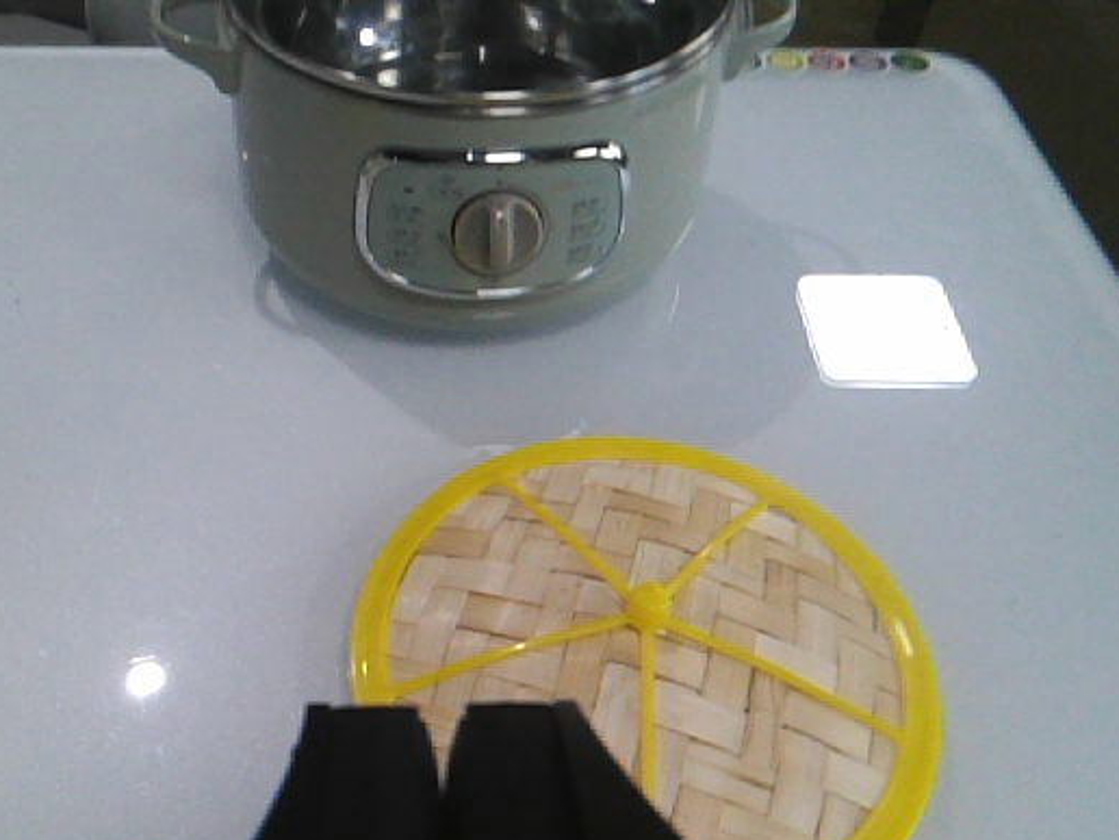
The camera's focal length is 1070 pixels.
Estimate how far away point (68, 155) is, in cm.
64.6
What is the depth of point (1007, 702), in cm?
42.3
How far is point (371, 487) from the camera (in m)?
0.488
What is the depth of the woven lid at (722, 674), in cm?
39.8
